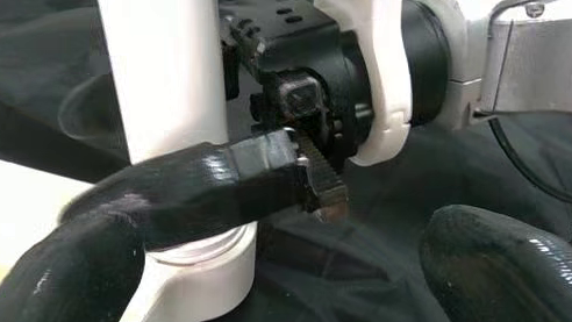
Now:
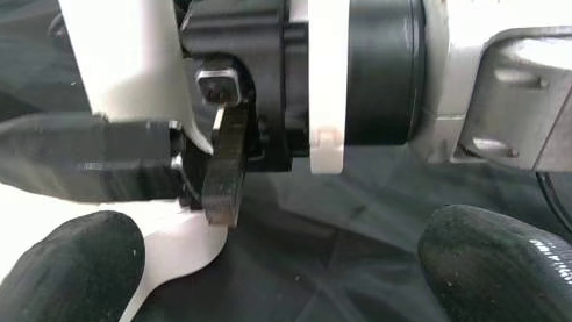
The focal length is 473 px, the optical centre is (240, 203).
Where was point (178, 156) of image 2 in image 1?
moved
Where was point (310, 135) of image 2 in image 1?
moved
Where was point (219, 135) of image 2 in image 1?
moved
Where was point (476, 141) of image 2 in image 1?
moved
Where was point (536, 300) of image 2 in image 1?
on the gripper
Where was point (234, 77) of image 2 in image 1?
moved
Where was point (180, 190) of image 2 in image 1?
moved
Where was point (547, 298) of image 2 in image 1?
on the gripper
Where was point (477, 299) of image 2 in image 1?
on the gripper
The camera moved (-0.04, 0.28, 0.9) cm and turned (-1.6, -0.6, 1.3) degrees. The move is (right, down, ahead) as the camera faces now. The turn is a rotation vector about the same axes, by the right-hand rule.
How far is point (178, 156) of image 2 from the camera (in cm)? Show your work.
In image 1: it moved, so can't triangulate
Depth ≈ 11.3 cm
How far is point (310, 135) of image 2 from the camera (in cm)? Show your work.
In image 1: it moved, so can't triangulate
Depth ≈ 12.8 cm
